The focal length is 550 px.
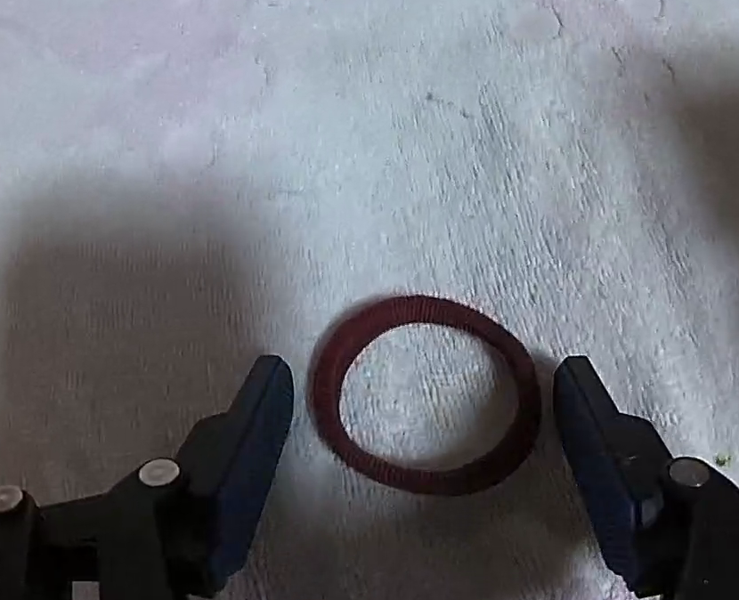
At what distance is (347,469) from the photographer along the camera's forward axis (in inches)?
4.58

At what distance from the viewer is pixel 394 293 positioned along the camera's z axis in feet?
0.434

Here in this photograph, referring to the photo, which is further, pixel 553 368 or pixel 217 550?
pixel 553 368

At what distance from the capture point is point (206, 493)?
0.255ft

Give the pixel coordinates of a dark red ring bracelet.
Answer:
[423,396]

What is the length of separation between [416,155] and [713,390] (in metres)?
0.101

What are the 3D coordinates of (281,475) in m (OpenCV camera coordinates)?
(-0.020, 0.039, 0.117)

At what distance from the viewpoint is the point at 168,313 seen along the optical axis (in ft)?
0.435

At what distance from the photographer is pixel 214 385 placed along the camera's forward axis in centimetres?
12.5

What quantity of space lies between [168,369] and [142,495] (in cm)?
5.4

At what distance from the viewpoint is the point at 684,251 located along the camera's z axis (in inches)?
5.01

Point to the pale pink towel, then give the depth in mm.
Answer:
(420, 18), 166 mm

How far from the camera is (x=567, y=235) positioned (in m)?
0.134

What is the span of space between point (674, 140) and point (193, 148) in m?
0.145

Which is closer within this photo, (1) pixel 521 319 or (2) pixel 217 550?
(2) pixel 217 550

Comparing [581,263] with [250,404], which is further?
[581,263]

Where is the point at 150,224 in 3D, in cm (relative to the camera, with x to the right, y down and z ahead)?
(-6.1, -1.9, 14.3)

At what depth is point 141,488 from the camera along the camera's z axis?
7.8cm

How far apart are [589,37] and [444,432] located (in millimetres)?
136
